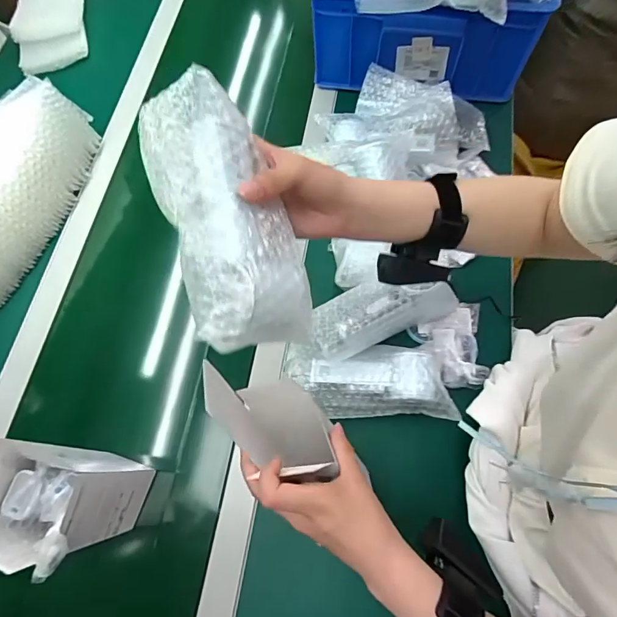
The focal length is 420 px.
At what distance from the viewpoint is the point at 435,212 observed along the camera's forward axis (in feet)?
1.171

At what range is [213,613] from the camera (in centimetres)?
48.6

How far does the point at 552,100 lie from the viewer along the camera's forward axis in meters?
1.303

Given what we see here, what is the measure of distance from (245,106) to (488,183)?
164.6 centimetres

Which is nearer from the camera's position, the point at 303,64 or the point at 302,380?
the point at 302,380

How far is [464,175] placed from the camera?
63.7 cm

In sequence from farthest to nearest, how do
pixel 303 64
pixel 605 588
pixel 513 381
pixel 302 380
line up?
pixel 303 64
pixel 302 380
pixel 513 381
pixel 605 588

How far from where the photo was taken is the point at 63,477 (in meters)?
0.380

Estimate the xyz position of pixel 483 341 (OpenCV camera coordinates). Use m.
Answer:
(0.238, 0.045, 0.574)

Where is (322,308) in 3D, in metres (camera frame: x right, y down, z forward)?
(0.017, 0.000, 0.509)

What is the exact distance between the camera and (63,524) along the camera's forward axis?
378 millimetres

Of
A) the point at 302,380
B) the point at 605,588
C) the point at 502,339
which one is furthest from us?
the point at 502,339

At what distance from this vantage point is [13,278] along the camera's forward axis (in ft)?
2.061

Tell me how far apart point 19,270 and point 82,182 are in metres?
0.171

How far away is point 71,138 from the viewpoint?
0.659 m

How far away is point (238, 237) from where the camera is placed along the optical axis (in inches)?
10.74

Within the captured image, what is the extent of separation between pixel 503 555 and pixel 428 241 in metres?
0.311

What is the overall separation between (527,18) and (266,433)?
634mm

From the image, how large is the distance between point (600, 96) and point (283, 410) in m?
1.482

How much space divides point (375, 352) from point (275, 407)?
0.566 ft

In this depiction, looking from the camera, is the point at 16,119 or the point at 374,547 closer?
the point at 374,547

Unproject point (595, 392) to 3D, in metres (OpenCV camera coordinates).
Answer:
(0.177, 0.052, 0.261)

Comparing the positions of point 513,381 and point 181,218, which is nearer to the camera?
point 181,218
